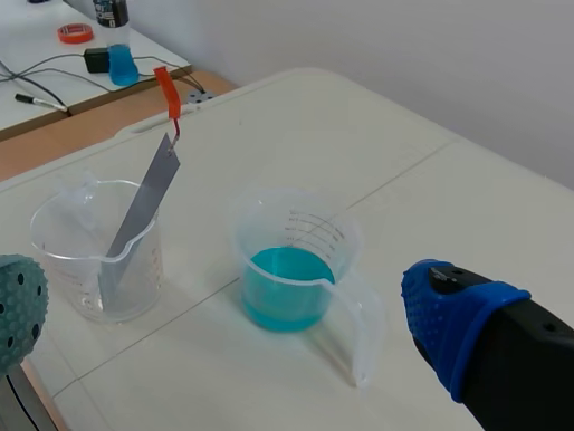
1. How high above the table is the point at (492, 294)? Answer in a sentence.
Its height is 242 mm.
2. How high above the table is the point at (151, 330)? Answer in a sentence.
It's 0 mm up.
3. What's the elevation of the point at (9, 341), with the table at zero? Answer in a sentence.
It's 224 mm up.
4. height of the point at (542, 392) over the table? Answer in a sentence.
It's 242 mm up.
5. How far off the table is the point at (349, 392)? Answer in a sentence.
Its height is 0 mm.
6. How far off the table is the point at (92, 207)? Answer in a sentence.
It's 65 mm up.
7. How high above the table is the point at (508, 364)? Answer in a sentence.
Its height is 238 mm.
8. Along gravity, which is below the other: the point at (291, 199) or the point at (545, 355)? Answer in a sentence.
It's the point at (291, 199).
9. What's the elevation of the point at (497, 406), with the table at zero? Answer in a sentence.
It's 230 mm up.
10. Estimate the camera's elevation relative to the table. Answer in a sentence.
It's 310 mm up.
